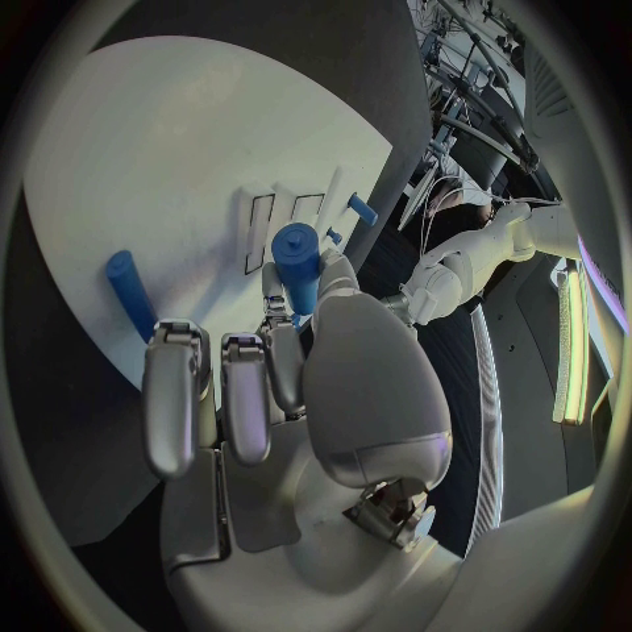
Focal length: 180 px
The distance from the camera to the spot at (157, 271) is 3 inches.
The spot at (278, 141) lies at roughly 4 inches from the camera.
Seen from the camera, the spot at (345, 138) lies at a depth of 6 inches.
